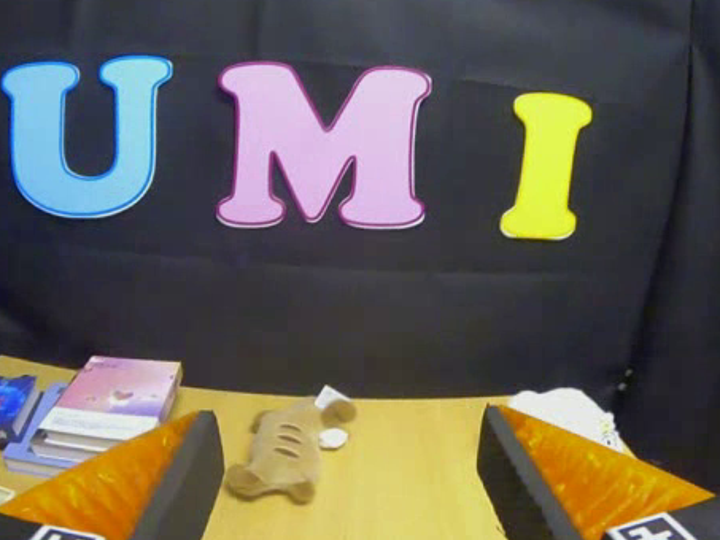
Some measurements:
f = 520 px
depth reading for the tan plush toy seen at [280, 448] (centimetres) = 67.0
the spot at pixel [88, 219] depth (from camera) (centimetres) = 91.5
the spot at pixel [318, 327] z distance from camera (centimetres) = 101.0
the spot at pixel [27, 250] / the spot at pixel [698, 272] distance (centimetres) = 145.9
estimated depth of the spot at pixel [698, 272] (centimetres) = 101.3
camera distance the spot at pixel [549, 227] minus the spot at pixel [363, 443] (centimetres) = 24.3
